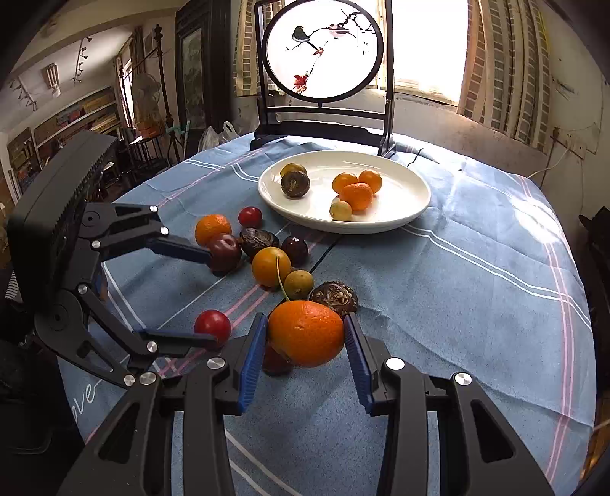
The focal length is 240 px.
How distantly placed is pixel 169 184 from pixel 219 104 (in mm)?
1324

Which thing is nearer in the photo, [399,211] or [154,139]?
[399,211]

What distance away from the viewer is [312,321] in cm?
11.2

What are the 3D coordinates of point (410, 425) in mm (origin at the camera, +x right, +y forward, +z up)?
(29, 48, -46)

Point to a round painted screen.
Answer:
(324, 50)

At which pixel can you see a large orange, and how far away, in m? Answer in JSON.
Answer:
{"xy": [307, 332], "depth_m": 0.108}

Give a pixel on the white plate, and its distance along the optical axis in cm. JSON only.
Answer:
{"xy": [400, 191], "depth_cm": 34.2}

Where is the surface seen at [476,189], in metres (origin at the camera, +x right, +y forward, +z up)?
(0.353, 0.379, 0.146)

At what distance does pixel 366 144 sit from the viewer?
1.585ft

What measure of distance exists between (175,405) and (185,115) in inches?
85.32

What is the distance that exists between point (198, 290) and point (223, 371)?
174mm

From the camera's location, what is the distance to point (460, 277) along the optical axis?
0.222 metres

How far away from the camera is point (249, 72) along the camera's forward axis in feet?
3.220

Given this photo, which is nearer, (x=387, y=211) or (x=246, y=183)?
(x=387, y=211)

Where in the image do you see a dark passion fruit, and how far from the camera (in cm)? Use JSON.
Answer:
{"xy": [296, 184], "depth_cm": 32.4}

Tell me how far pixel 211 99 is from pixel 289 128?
1.205 meters

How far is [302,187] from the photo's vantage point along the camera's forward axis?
12.79 inches

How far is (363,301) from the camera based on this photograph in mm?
203

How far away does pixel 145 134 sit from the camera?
2117 mm

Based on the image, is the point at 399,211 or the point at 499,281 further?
the point at 399,211

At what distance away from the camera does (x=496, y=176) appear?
44.1 centimetres
